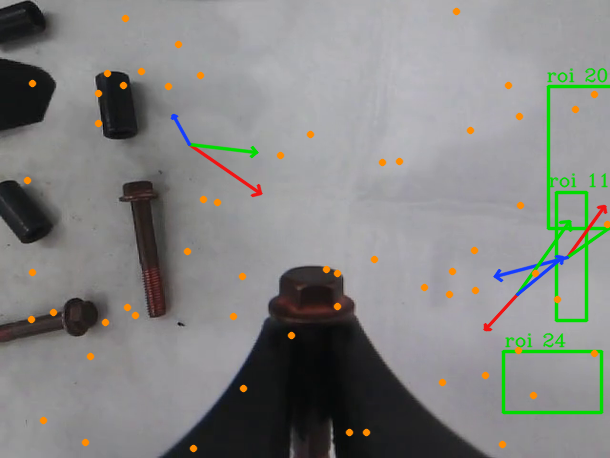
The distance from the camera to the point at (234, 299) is 25.4 cm.
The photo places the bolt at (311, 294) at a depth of 9.7 cm.
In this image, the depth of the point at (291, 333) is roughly 9.6 cm.
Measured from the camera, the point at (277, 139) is 25.7 cm away.
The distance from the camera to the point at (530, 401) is 23.4 cm.
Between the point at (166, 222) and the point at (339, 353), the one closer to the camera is the point at (339, 353).
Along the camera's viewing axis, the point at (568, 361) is 23.2 cm out.
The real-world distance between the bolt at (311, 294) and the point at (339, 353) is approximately 1.4 cm.
